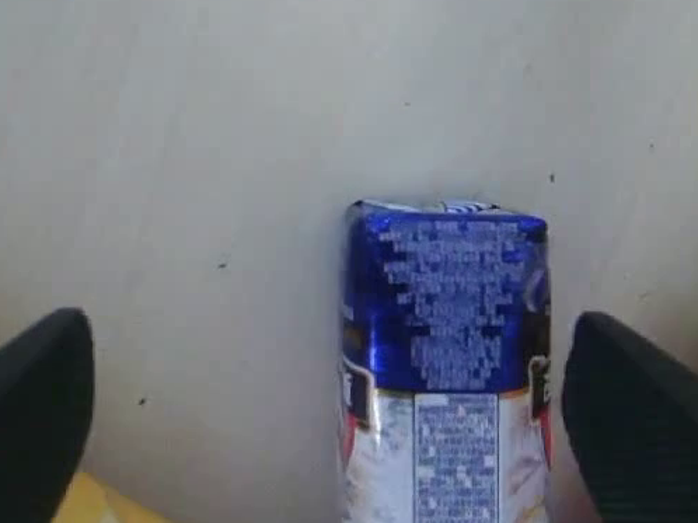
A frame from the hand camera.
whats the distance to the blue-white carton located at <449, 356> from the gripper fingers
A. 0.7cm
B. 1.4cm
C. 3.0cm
C

